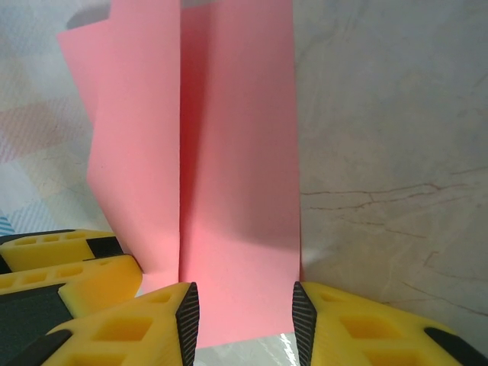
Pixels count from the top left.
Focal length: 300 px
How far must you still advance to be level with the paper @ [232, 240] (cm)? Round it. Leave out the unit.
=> 2
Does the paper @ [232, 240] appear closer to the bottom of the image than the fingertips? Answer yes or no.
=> No.
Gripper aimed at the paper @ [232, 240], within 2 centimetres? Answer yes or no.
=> Yes.
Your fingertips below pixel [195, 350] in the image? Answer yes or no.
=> No.
